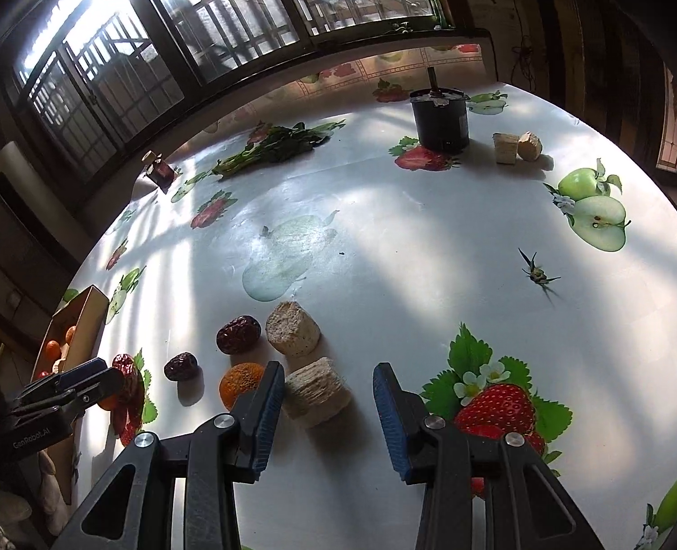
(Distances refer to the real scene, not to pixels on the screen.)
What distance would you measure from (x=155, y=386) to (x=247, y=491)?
121 mm

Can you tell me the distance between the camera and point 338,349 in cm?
15.0

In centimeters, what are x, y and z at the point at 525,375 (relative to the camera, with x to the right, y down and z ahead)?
(9.3, 4.7, 10.6)

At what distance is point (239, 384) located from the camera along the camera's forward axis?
12.4 cm

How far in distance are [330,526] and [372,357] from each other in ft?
0.30

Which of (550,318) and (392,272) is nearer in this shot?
(550,318)

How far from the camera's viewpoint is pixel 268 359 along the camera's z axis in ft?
0.52

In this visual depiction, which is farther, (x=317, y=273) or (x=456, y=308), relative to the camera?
(x=317, y=273)

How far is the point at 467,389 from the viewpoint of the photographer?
0.11 metres

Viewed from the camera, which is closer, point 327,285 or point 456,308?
point 456,308

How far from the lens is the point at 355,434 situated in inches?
4.58

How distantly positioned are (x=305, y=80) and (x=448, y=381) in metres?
0.56

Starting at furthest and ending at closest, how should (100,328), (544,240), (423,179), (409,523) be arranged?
(100,328), (423,179), (544,240), (409,523)

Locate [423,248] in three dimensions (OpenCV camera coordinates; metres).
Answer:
(0.057, -0.019, 0.178)

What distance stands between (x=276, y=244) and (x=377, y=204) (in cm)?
9.1

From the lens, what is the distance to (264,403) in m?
0.08

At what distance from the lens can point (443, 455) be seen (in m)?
0.06

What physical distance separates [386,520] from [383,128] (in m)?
0.39

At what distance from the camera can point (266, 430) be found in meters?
0.07

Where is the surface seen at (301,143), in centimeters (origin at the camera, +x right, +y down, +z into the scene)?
(-4.8, -17.9, 34.0)

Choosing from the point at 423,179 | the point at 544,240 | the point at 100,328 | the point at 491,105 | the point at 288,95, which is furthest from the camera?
the point at 288,95

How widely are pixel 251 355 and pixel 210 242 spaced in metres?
0.16

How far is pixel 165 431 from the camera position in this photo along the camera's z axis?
14.3 centimetres
